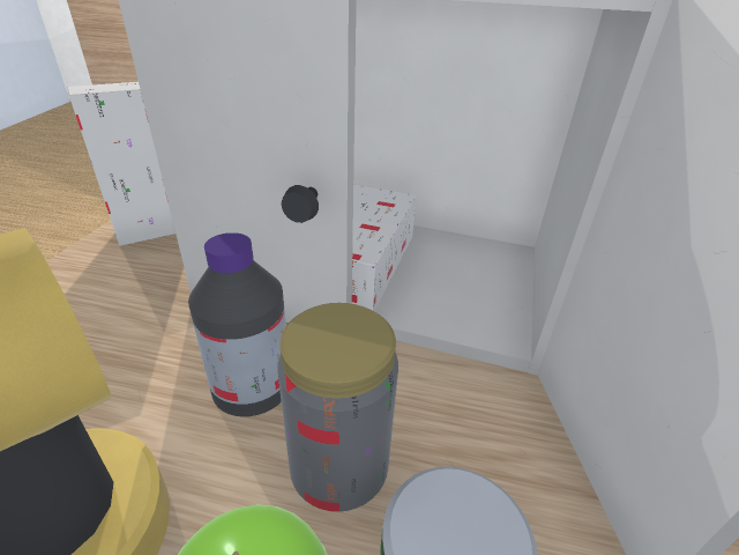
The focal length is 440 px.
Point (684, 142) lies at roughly 221 millimetres from the camera.
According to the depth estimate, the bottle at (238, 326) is 291 millimetres from the camera.
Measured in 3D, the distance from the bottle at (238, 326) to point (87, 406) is 106 millimetres.
